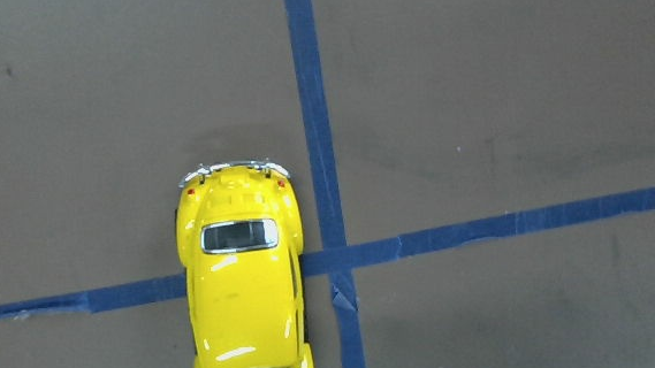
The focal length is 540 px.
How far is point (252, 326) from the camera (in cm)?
18.5
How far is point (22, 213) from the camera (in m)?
0.208
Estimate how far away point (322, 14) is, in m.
0.203
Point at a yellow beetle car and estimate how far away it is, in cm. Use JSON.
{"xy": [238, 223], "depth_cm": 18.6}
